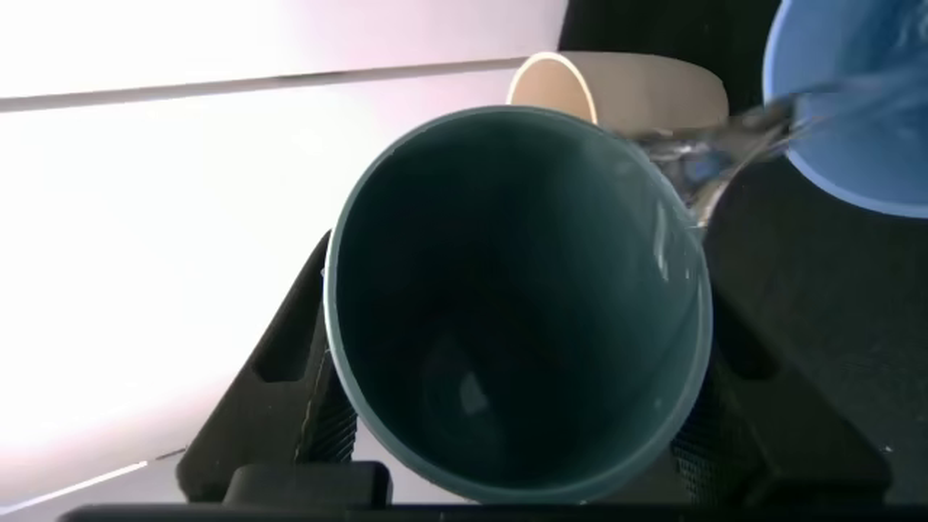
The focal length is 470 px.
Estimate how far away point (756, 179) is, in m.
0.246
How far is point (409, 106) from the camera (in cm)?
36.5
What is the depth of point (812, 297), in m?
0.233
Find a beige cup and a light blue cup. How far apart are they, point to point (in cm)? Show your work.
Beige cup: at (635, 93), depth ≈ 21.6 cm
Light blue cup: at (838, 38), depth ≈ 13.6 cm
Difference across the image ≈ 3.1 cm
Depth difference = 21.6 - 13.6 = 8.0 cm
Distance = √(difference across the image² + depth difference²) = √(3.1² + 8.0²) = 8.6 cm
